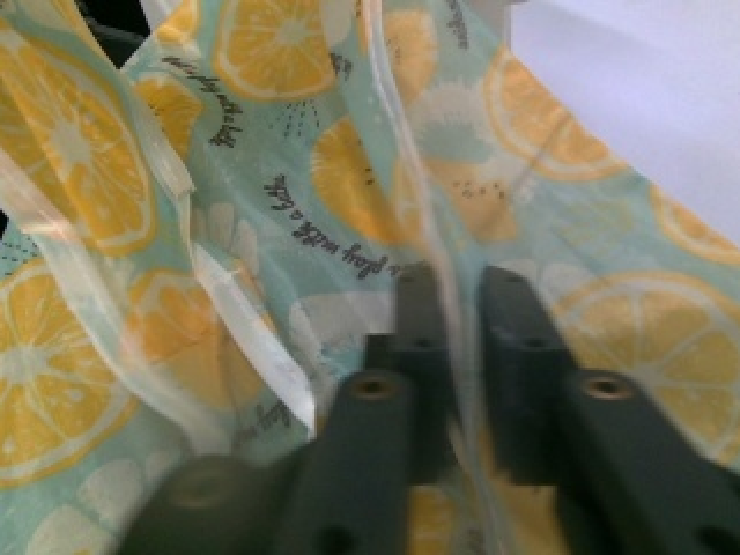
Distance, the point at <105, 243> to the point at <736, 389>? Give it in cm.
That's roughly 16.8 centimeters.
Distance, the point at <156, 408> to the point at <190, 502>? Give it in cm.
That's roughly 7.1 centimeters.
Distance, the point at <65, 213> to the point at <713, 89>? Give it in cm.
That's roughly 30.2 centimeters.
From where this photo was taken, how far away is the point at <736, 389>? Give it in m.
Roughly 0.125 meters.
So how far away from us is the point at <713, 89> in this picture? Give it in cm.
Looks like 25.6 centimeters.
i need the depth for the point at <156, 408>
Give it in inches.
It's about 4.7 inches away.
